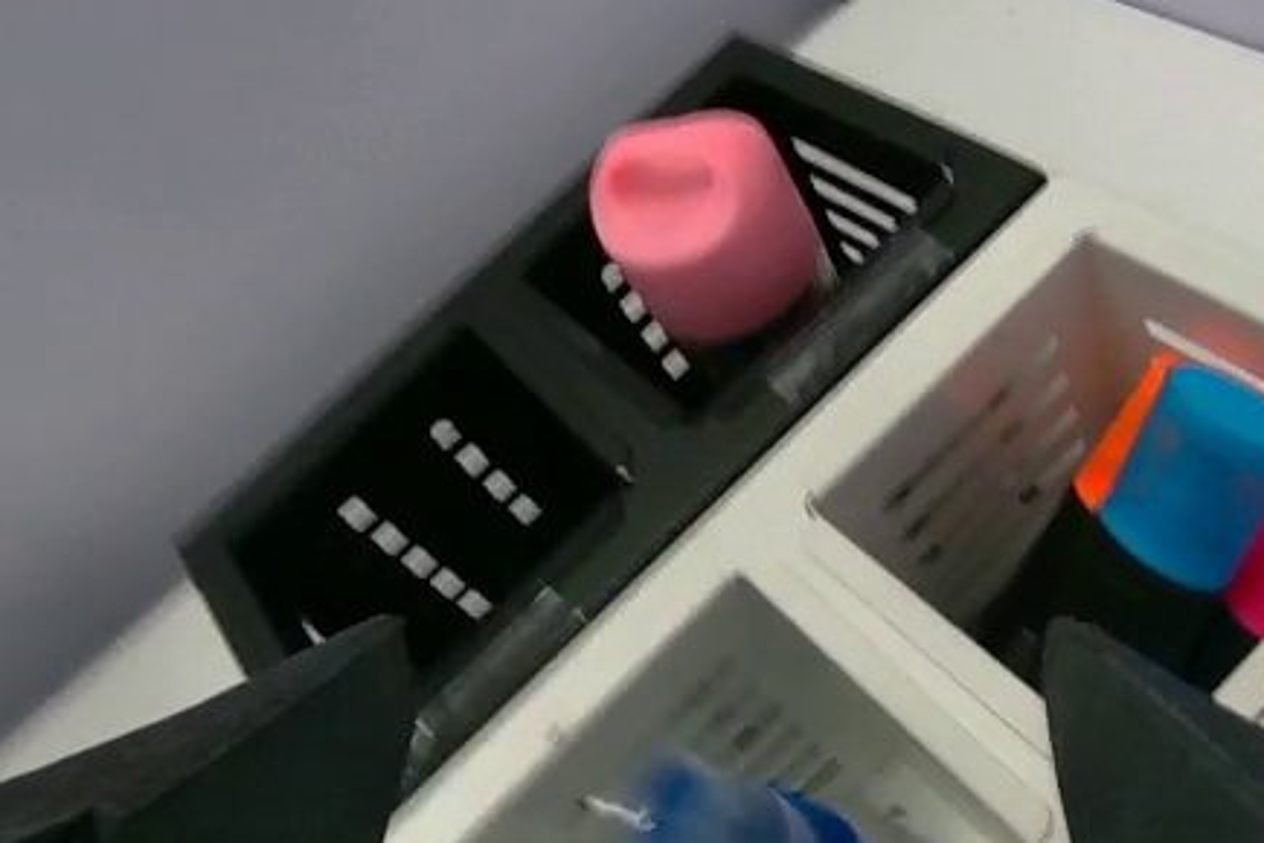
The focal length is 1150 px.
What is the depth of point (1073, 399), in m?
0.234
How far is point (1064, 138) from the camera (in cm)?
41.0
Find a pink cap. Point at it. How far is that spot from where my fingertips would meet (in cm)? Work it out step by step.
Where the fingertips would meet: at (724, 647), depth ≈ 14.9 cm
Pink cap: at (701, 219), depth ≈ 22.9 cm
Forward = object depth - fingertip depth = 22.9 - 14.9 = 8.0 cm
Right of the fingertips ≈ -0.8 cm
Down from the fingertips ≈ -7.6 cm
Straight-line distance = sqrt(forward^2 + right^2 + down^2) = sqrt(8.0^2 + (-0.8)^2 + (-7.6)^2) = 11.1 cm
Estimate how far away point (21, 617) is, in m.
0.477
